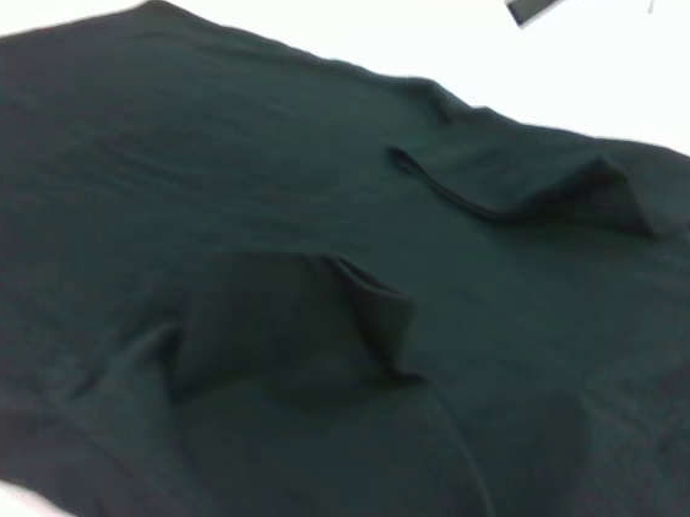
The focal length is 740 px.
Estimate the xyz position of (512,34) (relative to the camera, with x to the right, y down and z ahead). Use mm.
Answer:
(177, -237, 802)

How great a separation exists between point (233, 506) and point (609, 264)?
0.257 m

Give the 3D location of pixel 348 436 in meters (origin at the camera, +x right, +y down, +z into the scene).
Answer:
(0.001, 0.072, 0.302)

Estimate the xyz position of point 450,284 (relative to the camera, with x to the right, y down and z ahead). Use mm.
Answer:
(56, 14, 396)

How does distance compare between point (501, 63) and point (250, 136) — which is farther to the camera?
point (501, 63)

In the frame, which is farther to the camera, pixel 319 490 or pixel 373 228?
pixel 373 228

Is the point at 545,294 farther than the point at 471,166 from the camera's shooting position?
No

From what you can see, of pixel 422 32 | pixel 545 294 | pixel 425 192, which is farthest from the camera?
pixel 422 32

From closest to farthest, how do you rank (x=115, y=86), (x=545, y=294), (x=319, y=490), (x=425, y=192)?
(x=319, y=490), (x=545, y=294), (x=425, y=192), (x=115, y=86)

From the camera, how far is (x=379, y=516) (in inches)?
10.65

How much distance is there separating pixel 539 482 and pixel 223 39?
551mm

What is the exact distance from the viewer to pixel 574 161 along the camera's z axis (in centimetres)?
48.1

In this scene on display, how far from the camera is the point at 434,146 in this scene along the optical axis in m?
0.536

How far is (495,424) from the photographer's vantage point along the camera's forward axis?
0.313 metres

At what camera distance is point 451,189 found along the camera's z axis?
47.8cm

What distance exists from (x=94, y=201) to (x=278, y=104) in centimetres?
19.5

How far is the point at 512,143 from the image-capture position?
52.7 centimetres

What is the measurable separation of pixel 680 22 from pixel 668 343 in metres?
0.645

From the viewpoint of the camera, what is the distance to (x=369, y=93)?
0.621 meters

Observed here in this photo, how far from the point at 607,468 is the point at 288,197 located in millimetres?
250

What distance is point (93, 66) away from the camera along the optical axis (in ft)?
2.089

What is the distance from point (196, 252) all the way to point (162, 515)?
0.564ft

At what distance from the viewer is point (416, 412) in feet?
1.026
